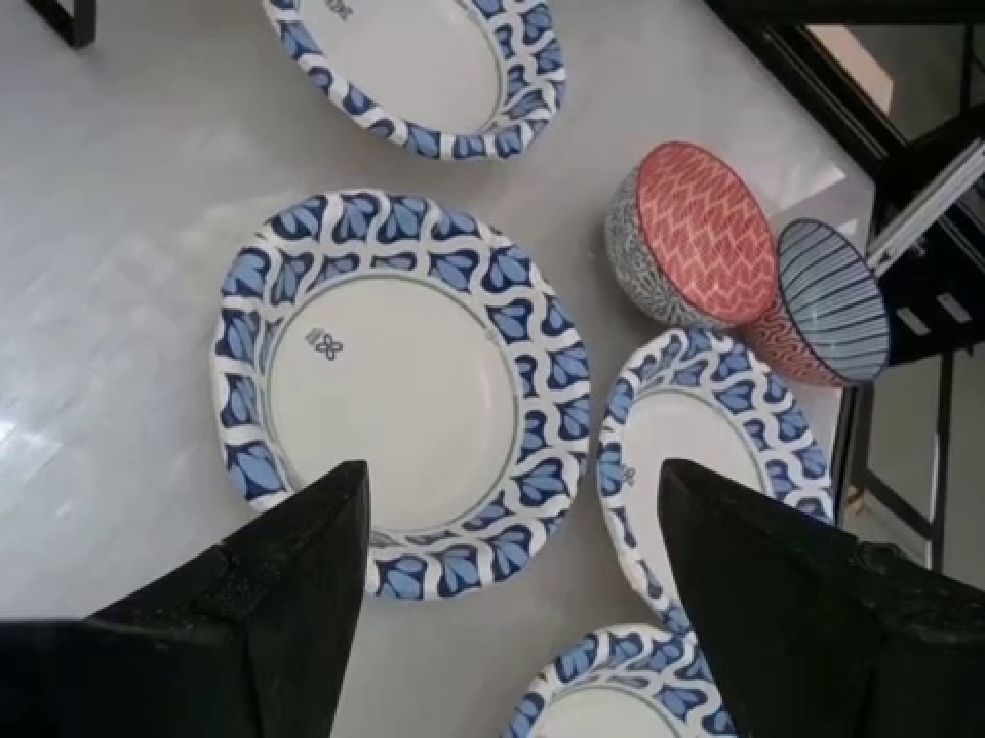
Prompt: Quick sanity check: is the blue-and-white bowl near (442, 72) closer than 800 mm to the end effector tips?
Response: Yes.

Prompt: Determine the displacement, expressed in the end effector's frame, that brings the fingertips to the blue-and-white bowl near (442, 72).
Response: 20 mm to the left, 92 mm up and 347 mm forward.

